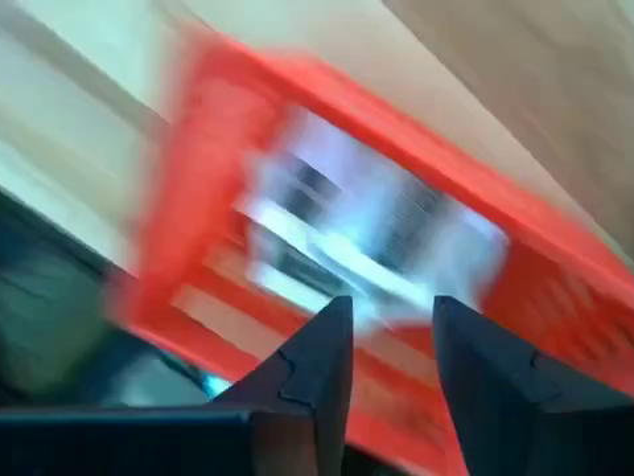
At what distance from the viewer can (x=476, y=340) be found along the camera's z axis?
0.076 meters

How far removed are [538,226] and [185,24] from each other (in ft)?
0.445

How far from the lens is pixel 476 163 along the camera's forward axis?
15.2 cm

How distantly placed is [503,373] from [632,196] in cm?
12.0

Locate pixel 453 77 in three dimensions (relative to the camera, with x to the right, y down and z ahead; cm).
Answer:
(4.5, -5.3, 13.9)

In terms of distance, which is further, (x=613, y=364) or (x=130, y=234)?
(x=130, y=234)

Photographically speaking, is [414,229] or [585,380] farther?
[414,229]

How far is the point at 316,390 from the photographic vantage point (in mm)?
63

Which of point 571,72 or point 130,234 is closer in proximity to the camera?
point 571,72

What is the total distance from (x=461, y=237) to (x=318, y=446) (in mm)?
106

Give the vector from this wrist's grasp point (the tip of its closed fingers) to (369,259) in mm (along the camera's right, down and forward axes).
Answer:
(-1, -11, 50)

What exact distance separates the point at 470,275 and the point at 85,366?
0.772 meters

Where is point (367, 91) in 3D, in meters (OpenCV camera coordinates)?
(0.018, -0.051, 0.149)

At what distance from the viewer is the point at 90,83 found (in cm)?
18.2

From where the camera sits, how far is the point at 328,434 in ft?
0.227

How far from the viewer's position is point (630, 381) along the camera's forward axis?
0.127 m

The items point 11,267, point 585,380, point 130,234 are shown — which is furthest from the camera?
point 11,267

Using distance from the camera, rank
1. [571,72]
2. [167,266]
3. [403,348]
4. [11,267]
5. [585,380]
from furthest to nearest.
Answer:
[11,267], [403,348], [167,266], [571,72], [585,380]

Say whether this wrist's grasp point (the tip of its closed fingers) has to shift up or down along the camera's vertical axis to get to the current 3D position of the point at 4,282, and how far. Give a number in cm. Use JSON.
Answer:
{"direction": "down", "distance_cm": 4.4}

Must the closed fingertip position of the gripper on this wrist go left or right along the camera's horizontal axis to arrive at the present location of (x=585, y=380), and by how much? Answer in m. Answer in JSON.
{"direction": "right", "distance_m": 0.019}

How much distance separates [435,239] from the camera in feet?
0.496

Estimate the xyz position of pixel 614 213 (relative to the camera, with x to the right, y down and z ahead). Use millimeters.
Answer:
(110, -9, 148)

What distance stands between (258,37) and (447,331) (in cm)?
11.8

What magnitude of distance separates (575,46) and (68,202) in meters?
0.231

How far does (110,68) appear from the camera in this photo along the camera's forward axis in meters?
0.175

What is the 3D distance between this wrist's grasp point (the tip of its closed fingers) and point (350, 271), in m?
0.056

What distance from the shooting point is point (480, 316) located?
0.088 m
